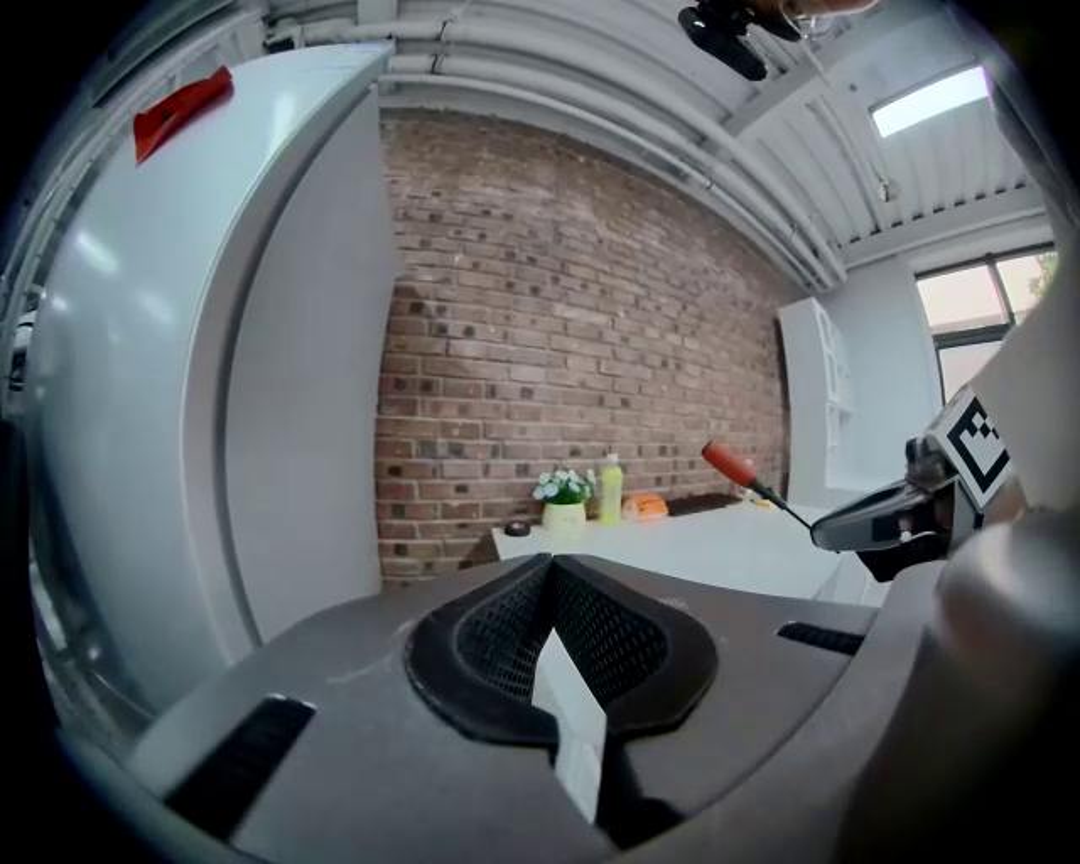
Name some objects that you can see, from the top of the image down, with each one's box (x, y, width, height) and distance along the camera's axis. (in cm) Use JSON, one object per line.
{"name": "orange object", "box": [702, 442, 54, 46], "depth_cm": 21.8}
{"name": "yellow-green bottle", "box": [599, 454, 24, 72], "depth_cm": 75.6}
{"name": "potted white flower plant", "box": [533, 469, 64, 64], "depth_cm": 69.5}
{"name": "orange object", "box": [621, 493, 47, 28], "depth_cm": 79.3}

